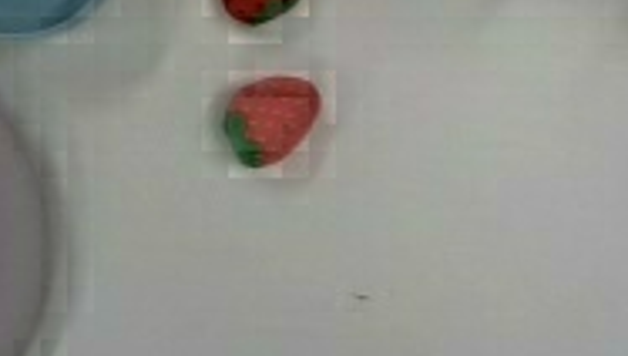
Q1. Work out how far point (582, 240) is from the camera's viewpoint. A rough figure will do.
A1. 58 cm from the camera.

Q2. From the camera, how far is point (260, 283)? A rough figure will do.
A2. The camera is 59 cm from point (260, 283).

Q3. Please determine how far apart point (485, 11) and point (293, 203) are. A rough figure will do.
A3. About 15 cm apart.

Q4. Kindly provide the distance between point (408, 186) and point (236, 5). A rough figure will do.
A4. 14 cm or so.

